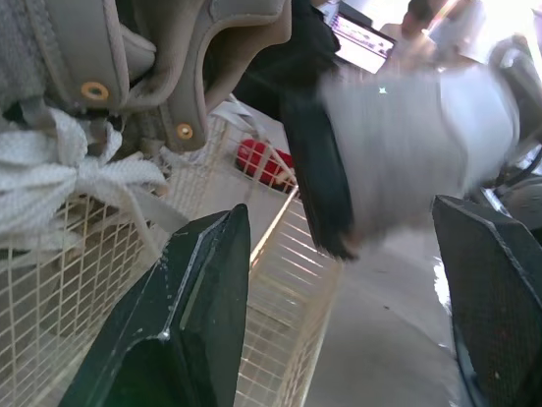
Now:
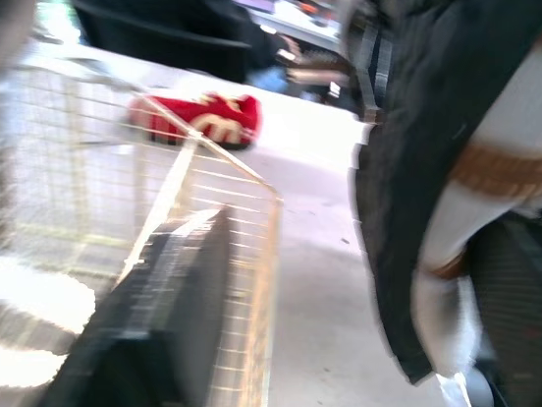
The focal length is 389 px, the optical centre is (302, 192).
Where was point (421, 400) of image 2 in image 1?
out of view
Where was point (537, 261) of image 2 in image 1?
on the gripper
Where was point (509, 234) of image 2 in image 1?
on the gripper
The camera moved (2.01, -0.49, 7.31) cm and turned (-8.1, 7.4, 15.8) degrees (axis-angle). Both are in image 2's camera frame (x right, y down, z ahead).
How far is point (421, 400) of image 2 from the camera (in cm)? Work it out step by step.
Same point in image 1: out of view, so can't triangulate
Depth by eye ≈ 28.4 cm
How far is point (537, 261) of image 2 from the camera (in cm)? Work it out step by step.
Same point in image 1: it moves with the camera, so can't triangulate
Depth by eye ≈ 6.5 cm
